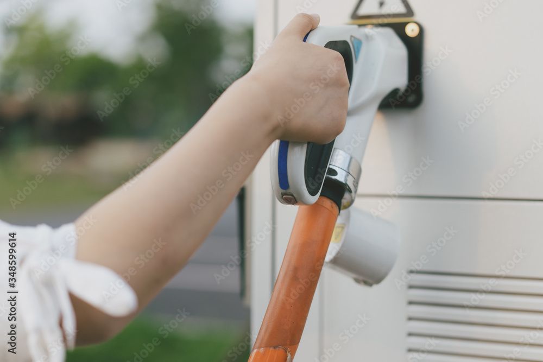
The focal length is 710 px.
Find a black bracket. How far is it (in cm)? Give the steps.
Pixel: (413, 66)
Endpoints: (405, 107), (412, 21)
Span in the image = sqrt((412 - 405)^2 + (107 - 21)^2) = 86 px
Actual span: about 7.8 cm
Depth = focal length * actual span / span in the image = 710 * 7.8 / 86 = 64.4 cm
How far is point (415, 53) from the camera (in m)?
0.638
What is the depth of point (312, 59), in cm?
45.9
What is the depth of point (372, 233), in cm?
59.2
